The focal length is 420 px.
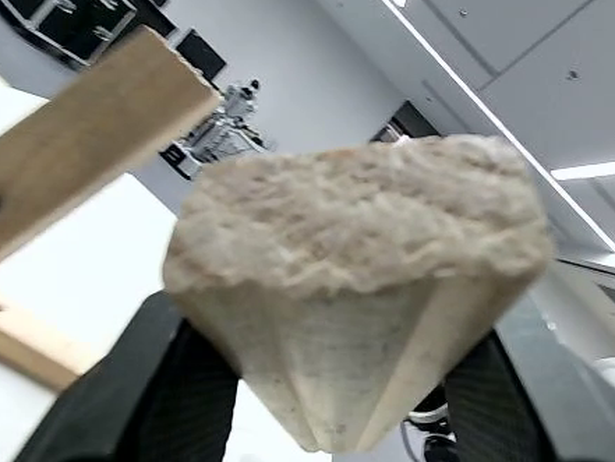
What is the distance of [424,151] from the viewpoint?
0.204ft

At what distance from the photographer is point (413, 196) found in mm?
57

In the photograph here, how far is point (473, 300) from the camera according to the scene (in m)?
0.055

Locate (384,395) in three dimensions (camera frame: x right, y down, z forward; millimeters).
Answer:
(15, 33, 82)

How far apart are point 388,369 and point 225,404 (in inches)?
1.26

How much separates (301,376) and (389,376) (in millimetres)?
15

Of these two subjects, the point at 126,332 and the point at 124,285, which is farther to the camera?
the point at 124,285

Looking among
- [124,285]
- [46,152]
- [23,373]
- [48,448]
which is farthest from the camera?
[124,285]

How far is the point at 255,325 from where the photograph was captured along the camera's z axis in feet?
0.200

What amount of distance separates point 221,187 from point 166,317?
23 millimetres

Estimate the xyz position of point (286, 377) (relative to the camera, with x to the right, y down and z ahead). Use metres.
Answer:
(-0.004, 0.027, 0.076)

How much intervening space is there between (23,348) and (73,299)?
0.105 meters

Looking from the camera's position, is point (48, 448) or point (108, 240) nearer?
point (48, 448)

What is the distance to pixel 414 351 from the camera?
0.213ft

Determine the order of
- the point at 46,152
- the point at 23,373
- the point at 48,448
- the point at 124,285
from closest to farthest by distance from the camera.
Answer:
the point at 48,448
the point at 46,152
the point at 23,373
the point at 124,285

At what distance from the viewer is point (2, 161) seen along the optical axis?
0.156 metres

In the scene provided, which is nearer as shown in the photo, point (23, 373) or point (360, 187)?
point (360, 187)

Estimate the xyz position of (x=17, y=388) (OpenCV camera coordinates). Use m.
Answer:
(-0.187, 0.102, 0.282)

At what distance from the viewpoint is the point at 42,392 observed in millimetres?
292

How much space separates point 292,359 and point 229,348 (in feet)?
0.035

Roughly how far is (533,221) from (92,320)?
413 millimetres

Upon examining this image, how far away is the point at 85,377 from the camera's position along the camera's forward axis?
6.1 centimetres

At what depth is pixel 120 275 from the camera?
1.585 ft
